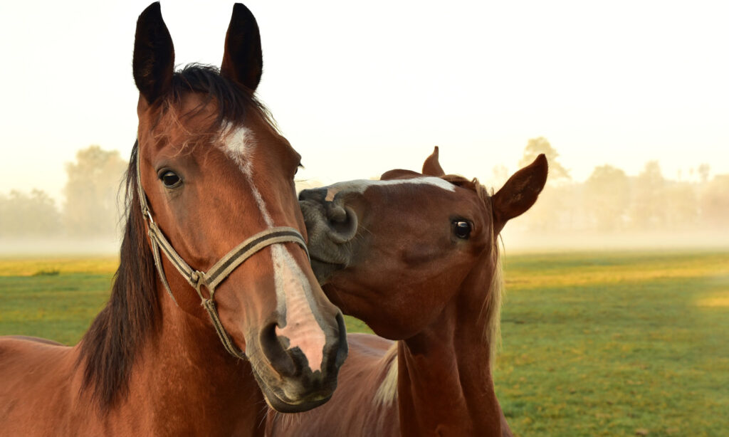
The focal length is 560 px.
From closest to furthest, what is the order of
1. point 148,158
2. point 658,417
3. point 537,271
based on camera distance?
1. point 148,158
2. point 658,417
3. point 537,271

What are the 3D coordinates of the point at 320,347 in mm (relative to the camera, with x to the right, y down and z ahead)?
(-124, 360, 1553)

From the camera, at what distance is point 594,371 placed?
979 centimetres

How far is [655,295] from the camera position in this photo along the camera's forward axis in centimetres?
1988

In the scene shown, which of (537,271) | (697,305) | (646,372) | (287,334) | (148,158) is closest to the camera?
(287,334)

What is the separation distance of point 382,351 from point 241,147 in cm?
313

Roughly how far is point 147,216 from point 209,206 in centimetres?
35

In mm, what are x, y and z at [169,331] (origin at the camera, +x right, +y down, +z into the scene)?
(-722, 418, 2066)

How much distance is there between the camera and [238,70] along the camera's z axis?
2.19 meters

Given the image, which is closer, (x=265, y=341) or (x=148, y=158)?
(x=265, y=341)

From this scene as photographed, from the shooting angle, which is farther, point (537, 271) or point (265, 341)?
point (537, 271)

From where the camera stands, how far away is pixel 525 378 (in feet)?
30.8

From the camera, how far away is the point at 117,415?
7.00 ft

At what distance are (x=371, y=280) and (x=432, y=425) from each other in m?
0.83

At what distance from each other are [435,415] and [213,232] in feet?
5.26

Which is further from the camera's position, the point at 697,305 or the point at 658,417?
the point at 697,305

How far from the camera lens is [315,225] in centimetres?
234

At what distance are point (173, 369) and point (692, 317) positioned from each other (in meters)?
16.9

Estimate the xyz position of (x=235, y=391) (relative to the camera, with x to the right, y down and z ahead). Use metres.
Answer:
(-0.48, 0.64, 2.06)

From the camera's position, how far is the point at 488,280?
9.61ft

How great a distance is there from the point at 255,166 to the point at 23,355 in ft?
6.32

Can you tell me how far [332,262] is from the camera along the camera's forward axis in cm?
242

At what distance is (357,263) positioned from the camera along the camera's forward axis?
2.55 m
